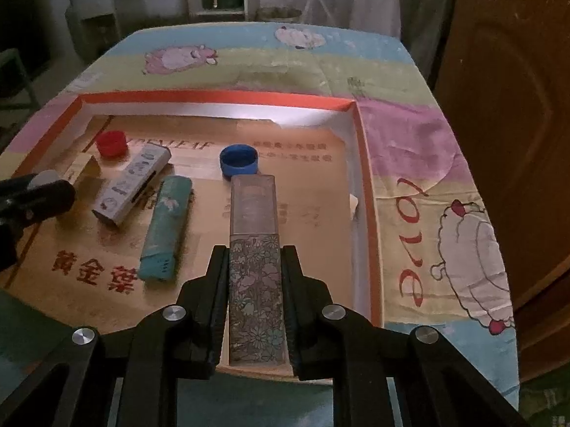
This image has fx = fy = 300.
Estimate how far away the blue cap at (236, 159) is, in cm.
23.7
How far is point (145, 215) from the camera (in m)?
0.213
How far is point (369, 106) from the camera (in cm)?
31.4
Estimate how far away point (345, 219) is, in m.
0.206
